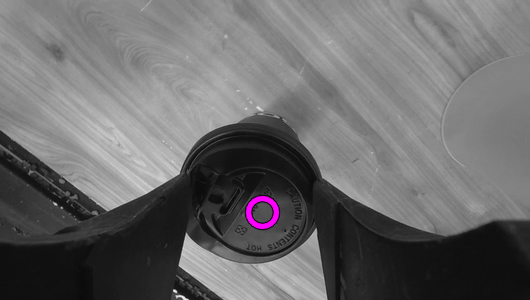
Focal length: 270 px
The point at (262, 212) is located 19 millimeters from the end effector's fingertips.
